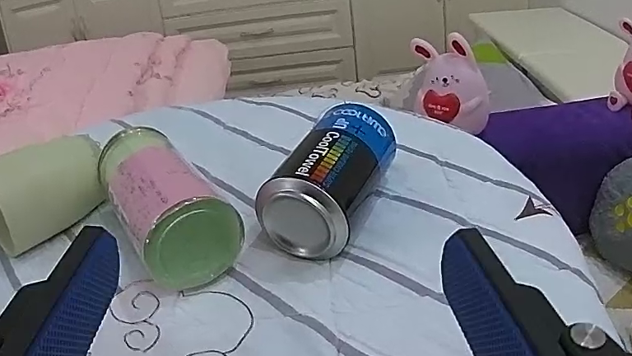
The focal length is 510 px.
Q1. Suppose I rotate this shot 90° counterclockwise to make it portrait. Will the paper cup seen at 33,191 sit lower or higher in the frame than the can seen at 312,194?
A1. Lower

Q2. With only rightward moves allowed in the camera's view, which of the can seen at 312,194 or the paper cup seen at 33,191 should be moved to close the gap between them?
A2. The paper cup

